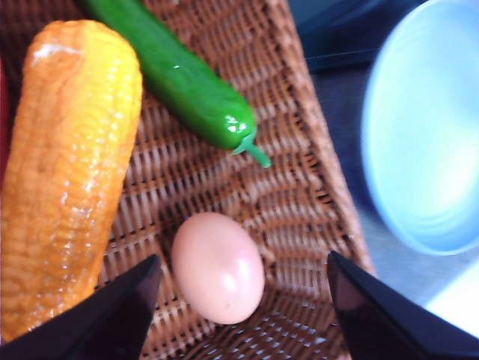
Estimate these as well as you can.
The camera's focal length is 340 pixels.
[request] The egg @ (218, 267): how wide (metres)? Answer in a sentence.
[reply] A grasp on the egg @ (218, 267) requires a jaw opening of about 0.044m.
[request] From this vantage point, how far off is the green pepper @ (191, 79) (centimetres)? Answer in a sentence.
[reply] The green pepper @ (191, 79) has a depth from the camera of 17.7cm.
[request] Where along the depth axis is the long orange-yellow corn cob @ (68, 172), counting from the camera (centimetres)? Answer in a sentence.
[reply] The estimated depth of the long orange-yellow corn cob @ (68, 172) from the camera is 12.8cm.
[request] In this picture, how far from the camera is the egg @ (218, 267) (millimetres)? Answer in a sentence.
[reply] In this image, the depth of the egg @ (218, 267) is roughly 157mm.
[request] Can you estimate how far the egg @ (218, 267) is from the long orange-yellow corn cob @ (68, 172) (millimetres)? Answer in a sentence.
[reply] The long orange-yellow corn cob @ (68, 172) and the egg @ (218, 267) sit about 74mm from each other.
